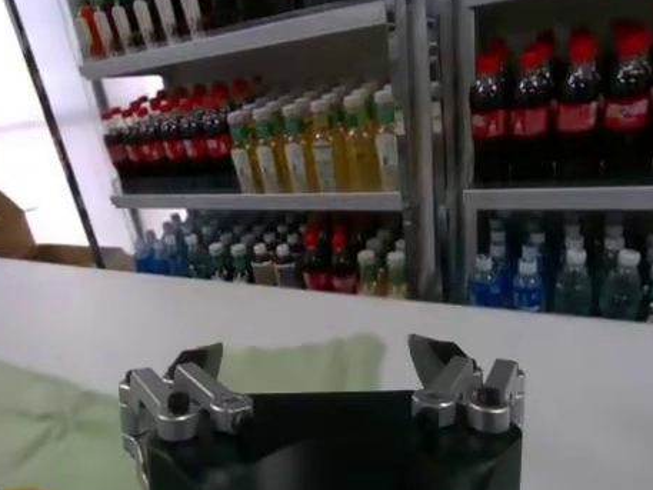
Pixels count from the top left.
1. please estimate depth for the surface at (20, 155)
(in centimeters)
242.2 cm.
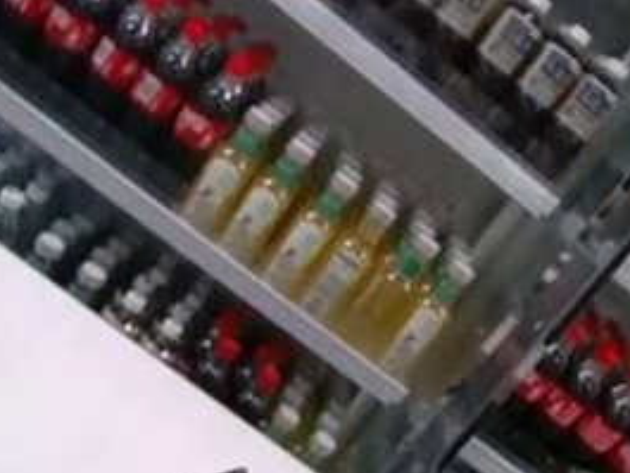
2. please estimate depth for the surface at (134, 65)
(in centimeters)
110.9 cm.
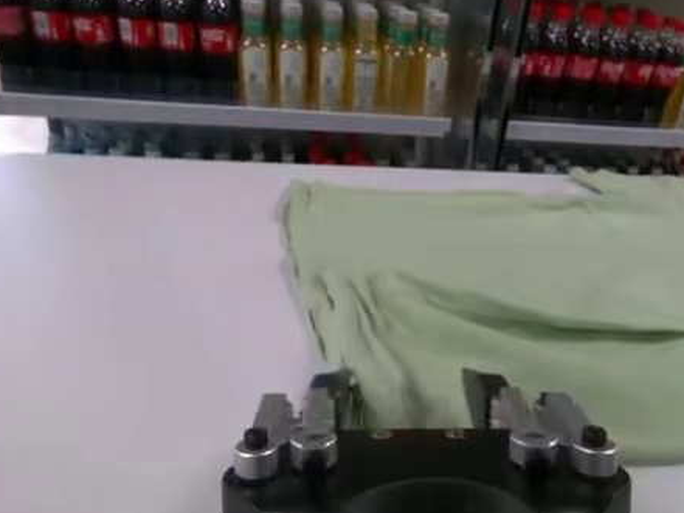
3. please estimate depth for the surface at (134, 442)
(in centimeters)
22.8 cm.
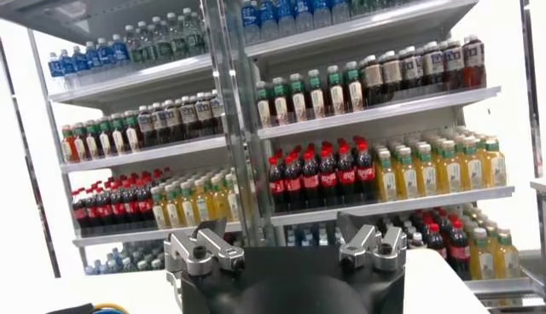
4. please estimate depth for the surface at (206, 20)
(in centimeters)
100.6 cm.
